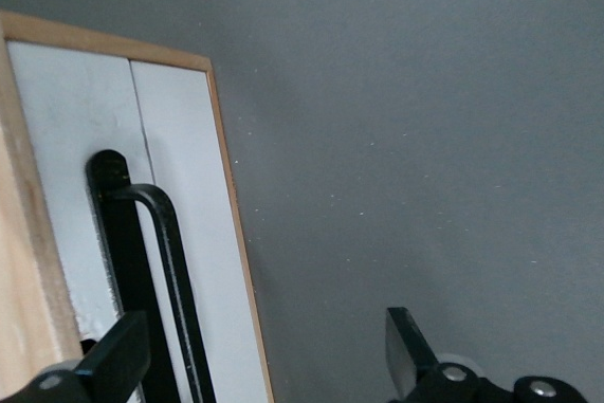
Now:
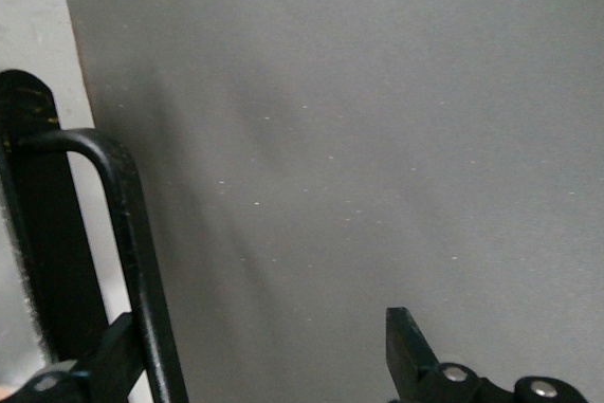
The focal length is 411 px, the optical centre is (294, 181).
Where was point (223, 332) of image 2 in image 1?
[328, 321]
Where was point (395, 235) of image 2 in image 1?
[480, 242]
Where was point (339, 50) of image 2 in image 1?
[434, 89]
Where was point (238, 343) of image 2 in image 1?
[341, 330]
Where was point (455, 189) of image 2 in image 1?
[534, 204]
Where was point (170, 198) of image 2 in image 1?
[288, 209]
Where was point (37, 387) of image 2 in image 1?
on the gripper
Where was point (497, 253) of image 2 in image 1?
[572, 259]
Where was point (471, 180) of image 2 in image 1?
[548, 197]
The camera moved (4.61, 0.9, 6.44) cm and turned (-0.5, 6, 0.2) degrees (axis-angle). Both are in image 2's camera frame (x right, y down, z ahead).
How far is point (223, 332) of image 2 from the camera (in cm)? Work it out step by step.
Same point in image 1: (328, 321)
Lens distortion: small
Corrected for the turn = (328, 321) rotated by (0.5, -6, -0.2) degrees = (285, 317)
Disparity in x = 285 - 223 = 62 px
Pixels from centre = 285 - 294 = -9 px
Depth = (focal length * move right - pixels from centre * move ahead) / disparity = (411 * 4.61 - (-9) * 6.44) / 62 = (1894.71 - (-57.96)) / 62 = 1952.67 / 62 = 31.5 cm
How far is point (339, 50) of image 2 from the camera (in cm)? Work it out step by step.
Same point in image 1: (434, 89)
Lens distortion: small
Corrected for the turn = (434, 89) rotated by (0.5, -6, -0.2) degrees = (387, 88)
Disparity in x = 387 - 339 = 48 px
Pixels from centre = 387 - 294 = 93 px
Depth = (focal length * move right - pixels from centre * move ahead) / disparity = (411 * 4.61 - 93 * 6.44) / 48 = (1894.71 - 598.92) / 48 = 1295.79 / 48 = 27.0 cm
